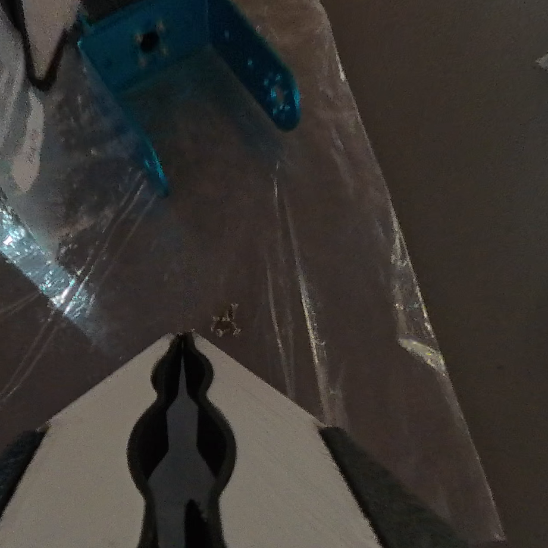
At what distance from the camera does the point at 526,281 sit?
189mm

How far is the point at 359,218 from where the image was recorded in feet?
0.641

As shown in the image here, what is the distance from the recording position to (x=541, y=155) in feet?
0.702

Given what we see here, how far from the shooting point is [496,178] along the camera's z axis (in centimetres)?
20.8

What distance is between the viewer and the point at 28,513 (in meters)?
0.064

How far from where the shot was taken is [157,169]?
0.564 feet

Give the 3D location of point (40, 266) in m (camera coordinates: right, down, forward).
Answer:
(-0.089, -0.002, 0.174)

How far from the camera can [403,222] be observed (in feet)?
0.644

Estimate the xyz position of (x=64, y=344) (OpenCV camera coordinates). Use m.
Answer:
(-0.076, 0.026, 0.161)

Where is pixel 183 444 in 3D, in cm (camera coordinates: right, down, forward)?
(-3.1, 5.7, 14.9)

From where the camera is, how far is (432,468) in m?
0.155

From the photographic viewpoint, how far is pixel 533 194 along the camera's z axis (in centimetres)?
20.6
